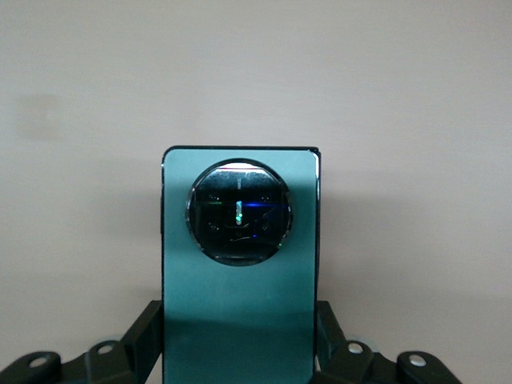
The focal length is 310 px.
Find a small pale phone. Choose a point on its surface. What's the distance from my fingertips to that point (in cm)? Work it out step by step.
Where the fingertips would meet: at (239, 312), depth ~ 16.4 cm
Small pale phone: at (241, 206), depth ~ 12.8 cm
Ahead = object depth - fingertip depth = 12.8 - 16.4 = -3.6 cm
Right of the fingertips ~ 0.3 cm
Down from the fingertips ~ -5.8 cm
Total distance = sqrt(ahead**2 + right**2 + down**2) = sqrt((-3.6)**2 + 0.3**2 + (-5.8)**2) = 6.8 cm
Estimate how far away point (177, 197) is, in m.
0.13
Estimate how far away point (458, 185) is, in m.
0.20
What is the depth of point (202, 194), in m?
0.13
